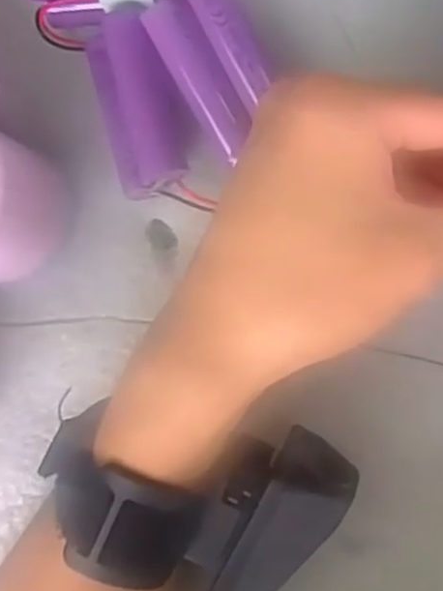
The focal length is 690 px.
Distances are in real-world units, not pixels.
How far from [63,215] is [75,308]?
0.038 m

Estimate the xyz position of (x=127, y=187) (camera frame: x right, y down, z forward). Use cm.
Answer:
(-3.6, -4.3, 27.2)

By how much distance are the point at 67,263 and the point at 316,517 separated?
0.142 metres

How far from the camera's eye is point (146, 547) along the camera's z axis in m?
0.221

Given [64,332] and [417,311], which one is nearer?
[417,311]

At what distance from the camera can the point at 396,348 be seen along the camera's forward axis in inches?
10.21

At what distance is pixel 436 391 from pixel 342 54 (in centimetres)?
13.5

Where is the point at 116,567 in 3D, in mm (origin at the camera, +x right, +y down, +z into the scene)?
(-30, 81, 216)

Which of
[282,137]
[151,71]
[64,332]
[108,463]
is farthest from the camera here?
[64,332]

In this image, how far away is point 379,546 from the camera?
10.33 inches

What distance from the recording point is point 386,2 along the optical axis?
0.263 m

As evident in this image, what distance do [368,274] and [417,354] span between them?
85 mm

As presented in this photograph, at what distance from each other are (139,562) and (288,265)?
0.347ft

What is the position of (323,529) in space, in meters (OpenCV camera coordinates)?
(0.034, 0.076, 0.228)

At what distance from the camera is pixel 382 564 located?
0.262 m

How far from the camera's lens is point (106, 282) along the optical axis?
29.1cm

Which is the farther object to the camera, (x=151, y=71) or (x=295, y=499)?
(x=151, y=71)

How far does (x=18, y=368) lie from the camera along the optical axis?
0.960 feet

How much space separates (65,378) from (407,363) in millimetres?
139

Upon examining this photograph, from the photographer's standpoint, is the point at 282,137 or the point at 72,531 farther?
the point at 72,531

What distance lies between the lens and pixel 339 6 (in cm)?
26.6

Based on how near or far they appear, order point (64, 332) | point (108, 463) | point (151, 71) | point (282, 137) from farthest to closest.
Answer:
point (64, 332) → point (151, 71) → point (108, 463) → point (282, 137)

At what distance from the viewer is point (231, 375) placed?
192 millimetres
